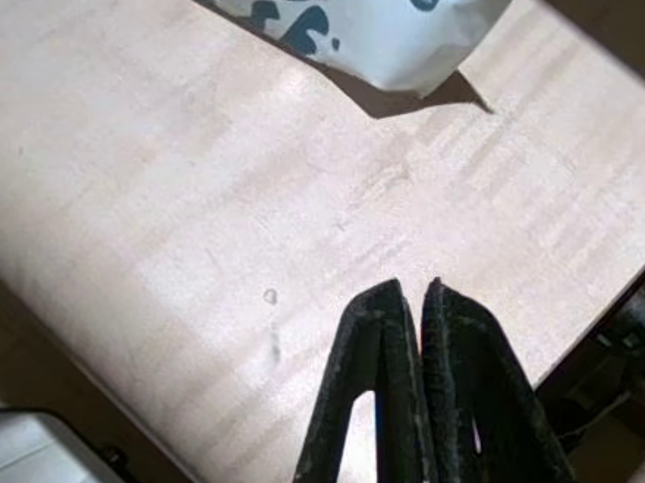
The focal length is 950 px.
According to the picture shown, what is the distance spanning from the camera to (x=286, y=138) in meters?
0.337

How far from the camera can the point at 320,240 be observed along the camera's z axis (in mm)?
321

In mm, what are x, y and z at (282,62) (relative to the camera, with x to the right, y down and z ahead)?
(-14, -64, 349)

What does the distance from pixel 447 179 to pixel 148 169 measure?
0.103 m

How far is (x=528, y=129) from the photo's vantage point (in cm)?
34.2

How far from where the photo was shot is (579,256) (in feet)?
1.060

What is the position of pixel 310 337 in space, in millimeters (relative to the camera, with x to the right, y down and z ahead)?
(-4, 31, 308)

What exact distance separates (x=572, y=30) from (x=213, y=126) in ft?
0.454

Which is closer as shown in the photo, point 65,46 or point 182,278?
point 182,278

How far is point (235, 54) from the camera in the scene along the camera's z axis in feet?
1.147

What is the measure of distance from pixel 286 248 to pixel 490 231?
70 mm

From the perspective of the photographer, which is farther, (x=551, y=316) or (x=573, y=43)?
(x=573, y=43)

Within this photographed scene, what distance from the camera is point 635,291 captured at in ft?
1.125

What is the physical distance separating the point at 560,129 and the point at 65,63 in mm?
178

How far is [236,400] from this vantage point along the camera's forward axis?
301 mm

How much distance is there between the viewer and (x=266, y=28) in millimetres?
339

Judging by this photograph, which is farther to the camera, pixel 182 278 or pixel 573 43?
pixel 573 43

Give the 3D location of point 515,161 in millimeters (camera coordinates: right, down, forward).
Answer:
(68, -28, 337)

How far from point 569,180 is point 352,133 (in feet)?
0.256

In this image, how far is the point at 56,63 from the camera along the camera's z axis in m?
0.346

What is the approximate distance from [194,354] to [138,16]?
130 millimetres
